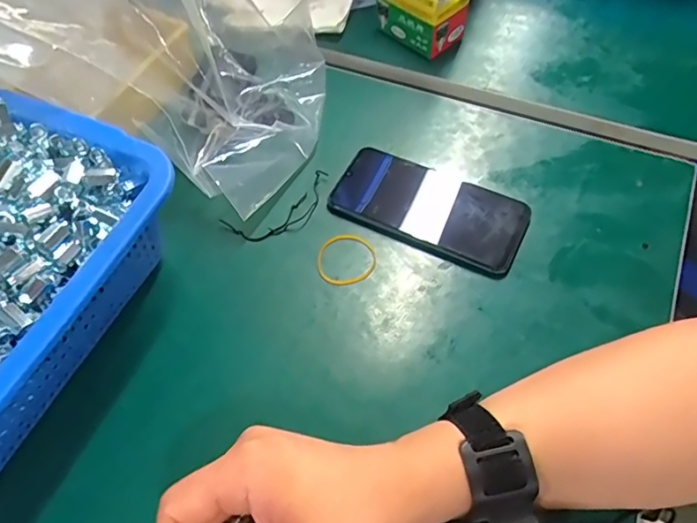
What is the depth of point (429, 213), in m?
0.414
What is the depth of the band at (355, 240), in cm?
40.8
